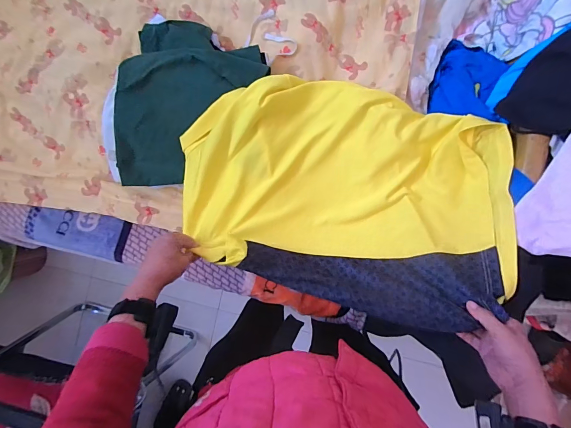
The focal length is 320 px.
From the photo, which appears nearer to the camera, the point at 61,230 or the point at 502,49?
the point at 502,49

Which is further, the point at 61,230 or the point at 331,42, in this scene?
the point at 61,230

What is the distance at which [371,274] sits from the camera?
0.614m

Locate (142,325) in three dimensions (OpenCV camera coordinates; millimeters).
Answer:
(-206, 159, 458)

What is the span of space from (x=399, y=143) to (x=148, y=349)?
0.582 metres

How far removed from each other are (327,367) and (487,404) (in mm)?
259

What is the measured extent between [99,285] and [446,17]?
5.094ft

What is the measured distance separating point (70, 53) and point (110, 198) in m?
0.372

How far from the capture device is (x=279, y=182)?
68.7 cm

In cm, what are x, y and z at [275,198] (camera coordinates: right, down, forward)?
(-2.2, -3.6, 68.4)

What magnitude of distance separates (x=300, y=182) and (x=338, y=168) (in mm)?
87

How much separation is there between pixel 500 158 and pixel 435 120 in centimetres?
14.1

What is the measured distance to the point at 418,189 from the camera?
0.680m

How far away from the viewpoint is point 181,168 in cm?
73.5

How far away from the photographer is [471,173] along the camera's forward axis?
66.6 cm

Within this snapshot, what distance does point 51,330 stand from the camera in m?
1.124

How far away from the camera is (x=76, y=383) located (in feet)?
1.195

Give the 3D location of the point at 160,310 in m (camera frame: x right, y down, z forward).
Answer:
(-0.192, 0.147, 0.487)

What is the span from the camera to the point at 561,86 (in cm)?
55.3

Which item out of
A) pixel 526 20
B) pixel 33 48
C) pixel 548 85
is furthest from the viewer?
pixel 33 48

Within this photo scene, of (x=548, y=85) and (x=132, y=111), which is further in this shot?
(x=132, y=111)

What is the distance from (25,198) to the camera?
2.755ft

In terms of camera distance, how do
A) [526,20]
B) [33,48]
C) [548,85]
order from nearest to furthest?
[548,85] < [526,20] < [33,48]
